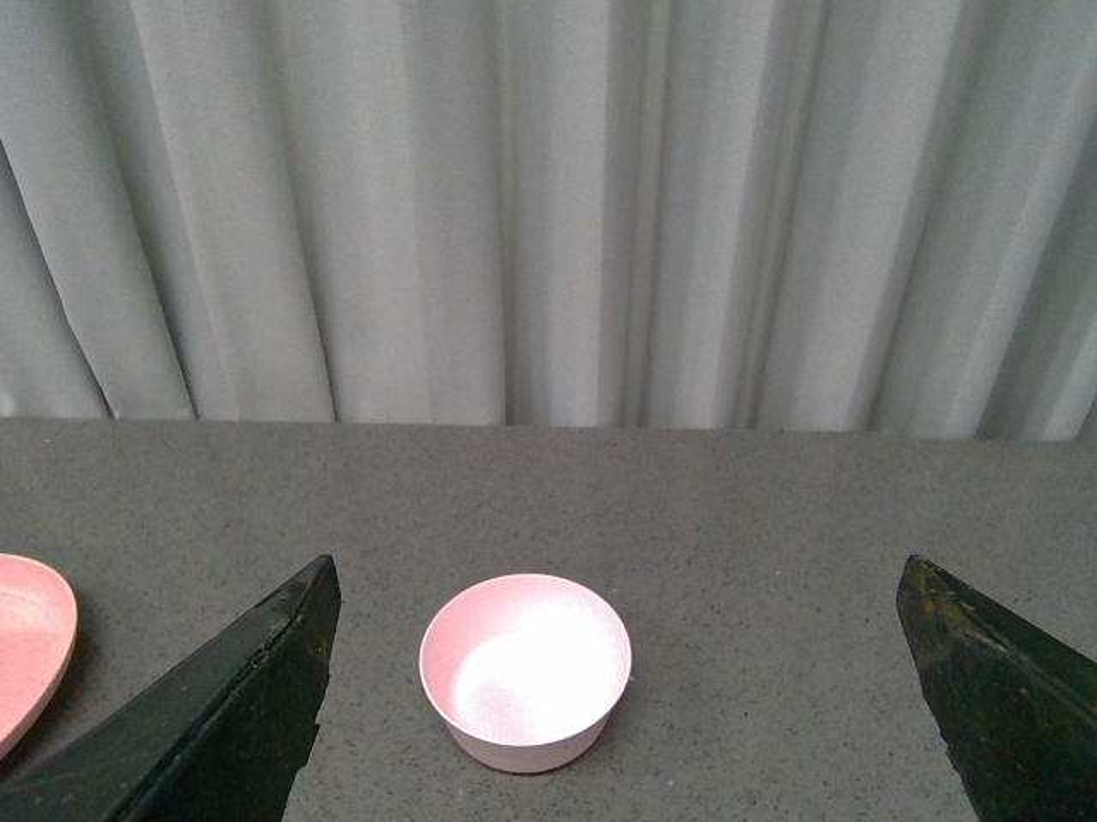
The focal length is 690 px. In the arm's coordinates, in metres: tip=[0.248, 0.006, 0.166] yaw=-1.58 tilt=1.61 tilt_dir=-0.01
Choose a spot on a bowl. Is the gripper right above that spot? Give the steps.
Bowl: at (527, 670)
Spot straight below the gripper: below the image
Error right in the image ≈ -0.028 m
Error up in the image ≈ 0.232 m
Image right, in the arm's axes = (cos(yaw), sin(yaw)) = (cos(-1.58), sin(-1.58)) = (-0.009, -1.000)
Image up, in the arm's axes = (-sin(yaw), cos(yaw)) = (1.000, -0.009)
Move = error right · image right + error up · image up = -0.028 · (-0.009, -1.000) + 0.232 · (1.000, -0.009) = (0.232, 0.026) m
Target = tip + move = (0.248, 0.006) + (0.232, 0.026) = (0.480, 0.032) m
Distance to move = √(0.232² + 0.026²) = 0.233 m
Lined up (within 0.02 m)? 0.233 ≥ 0.02, so no
